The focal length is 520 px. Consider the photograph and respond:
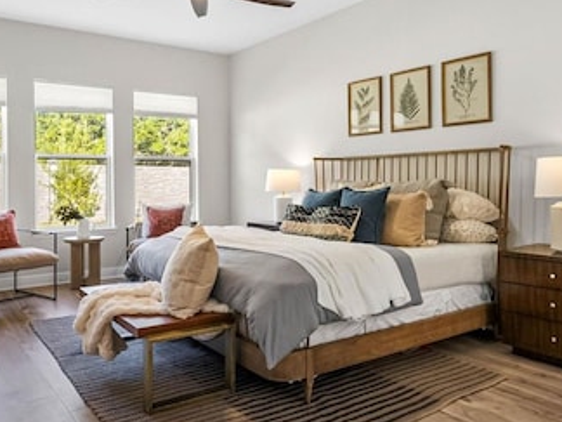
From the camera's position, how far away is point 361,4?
5102 mm

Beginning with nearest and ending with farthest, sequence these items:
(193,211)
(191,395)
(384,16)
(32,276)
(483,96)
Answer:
(191,395), (483,96), (384,16), (32,276), (193,211)

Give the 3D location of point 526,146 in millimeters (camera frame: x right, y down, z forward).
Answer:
(1802, -475, 3821)

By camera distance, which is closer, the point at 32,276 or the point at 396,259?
the point at 396,259

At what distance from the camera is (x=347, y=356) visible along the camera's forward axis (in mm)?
2941

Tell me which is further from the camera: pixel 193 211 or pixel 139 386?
pixel 193 211

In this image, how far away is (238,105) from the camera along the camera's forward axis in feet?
22.9

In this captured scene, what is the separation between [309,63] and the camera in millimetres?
5793

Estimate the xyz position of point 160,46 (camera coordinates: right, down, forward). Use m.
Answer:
(-1.52, -2.09, 6.56)

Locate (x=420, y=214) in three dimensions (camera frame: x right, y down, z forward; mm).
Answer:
(999, 21, 3736)

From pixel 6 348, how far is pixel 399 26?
412 cm

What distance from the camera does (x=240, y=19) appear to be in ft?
18.4

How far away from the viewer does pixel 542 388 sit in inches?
115

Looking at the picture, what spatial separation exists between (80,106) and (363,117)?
3303 mm

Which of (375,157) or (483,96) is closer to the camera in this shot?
(483,96)

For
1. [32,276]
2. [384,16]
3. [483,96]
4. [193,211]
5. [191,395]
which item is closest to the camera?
[191,395]

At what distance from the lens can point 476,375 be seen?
10.1 ft

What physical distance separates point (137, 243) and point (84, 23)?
8.18 feet

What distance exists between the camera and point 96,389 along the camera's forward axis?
292cm

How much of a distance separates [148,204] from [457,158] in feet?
12.7

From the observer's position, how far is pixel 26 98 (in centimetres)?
568

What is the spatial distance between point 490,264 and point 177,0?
3648mm

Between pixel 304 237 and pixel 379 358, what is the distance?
1.01m
